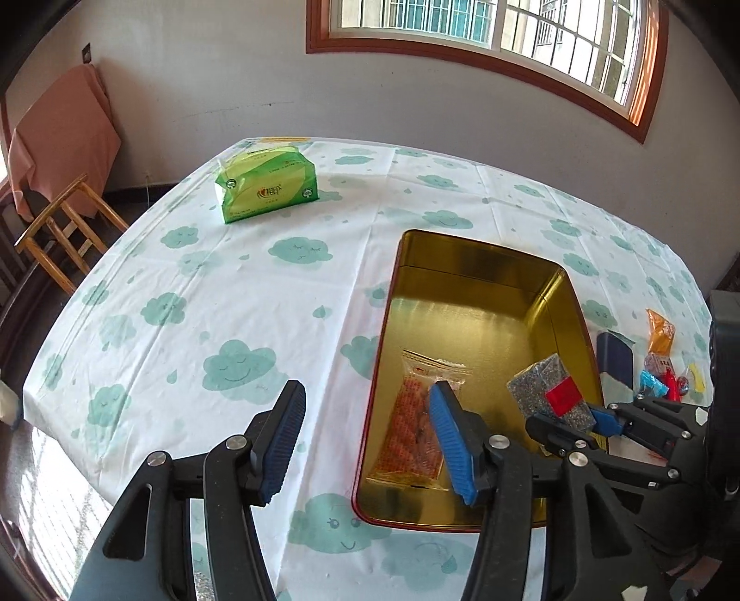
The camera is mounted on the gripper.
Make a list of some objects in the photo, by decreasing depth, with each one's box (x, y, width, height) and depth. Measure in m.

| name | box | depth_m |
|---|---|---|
| green tissue pack | [215, 146, 103, 77] | 0.316 |
| gold metal tray | [353, 230, 250, 302] | 0.267 |
| red candy wrapper | [368, 351, 100, 137] | 0.170 |

